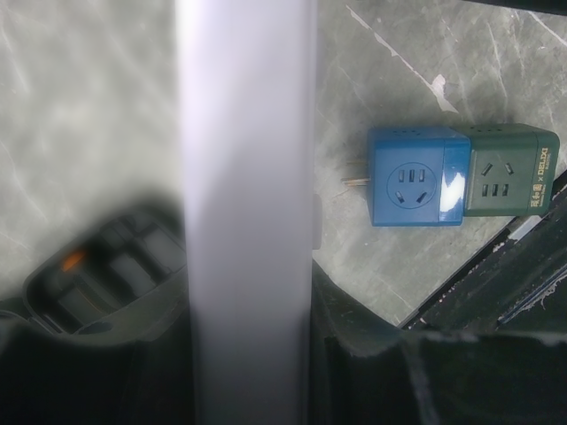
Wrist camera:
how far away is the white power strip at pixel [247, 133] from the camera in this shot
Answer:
3.1 inches
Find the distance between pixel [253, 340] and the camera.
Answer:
3.5 inches
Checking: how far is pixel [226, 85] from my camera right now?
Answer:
3.0 inches
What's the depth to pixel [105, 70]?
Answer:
11.0 inches
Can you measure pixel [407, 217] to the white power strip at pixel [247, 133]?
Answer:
7.9 inches
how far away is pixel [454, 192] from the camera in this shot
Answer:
9.7 inches
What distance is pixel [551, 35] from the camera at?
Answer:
10.9 inches
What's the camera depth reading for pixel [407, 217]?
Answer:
10.1 inches
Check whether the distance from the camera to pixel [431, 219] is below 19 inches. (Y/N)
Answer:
Y
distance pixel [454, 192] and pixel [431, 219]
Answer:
0.9 inches
